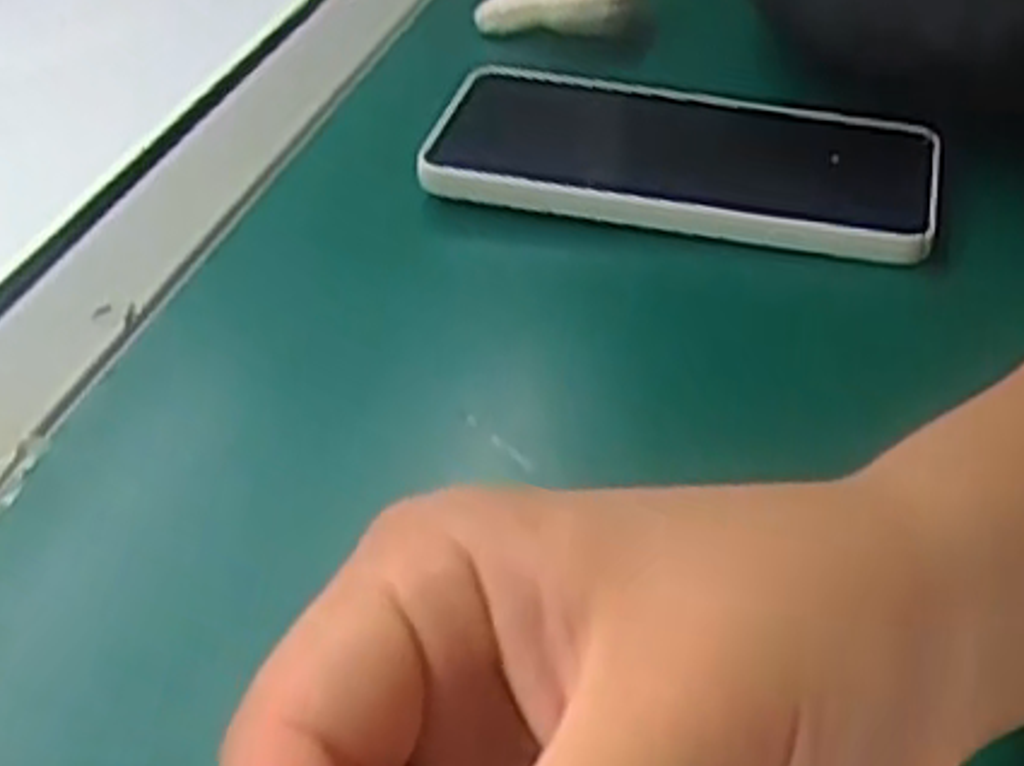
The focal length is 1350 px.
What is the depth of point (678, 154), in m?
0.456
